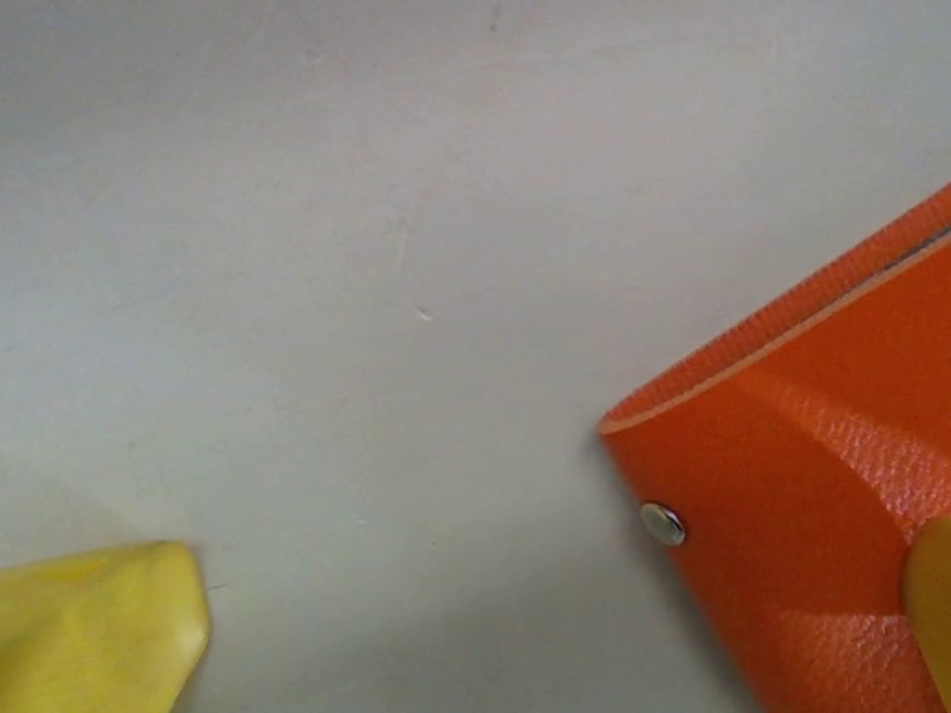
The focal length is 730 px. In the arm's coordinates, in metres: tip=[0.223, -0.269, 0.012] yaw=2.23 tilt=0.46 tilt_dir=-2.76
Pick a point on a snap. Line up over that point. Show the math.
Snap: pixel (661, 526)
Spot straight below the gripper: (540, 548)
Offset right in the image ≈ 0.014 m
Offset up in the image ≈ 0.005 m
Image right, in the arm's axes = (cos(yaw), sin(yaw)) = (cos(2.23), sin(2.23)) = (-0.612, 0.790)
Image up, in the arm's axes = (-sin(yaw), cos(yaw)) = (-0.790, -0.612)
Move = offset right × image right + offset up × image up = 0.014 × (-0.612, 0.790) + 0.005 × (-0.790, -0.612) = (-0.013, 0.008) m
New position = tip + move = (0.223, -0.269) + (-0.013, 0.008) = (0.210, -0.261) m
Distance to move = √((-0.013)² + 0.008²) = 0.015 m
Lined up to begin with (within 0.02 m)? 0.015 < 0.02, so yes
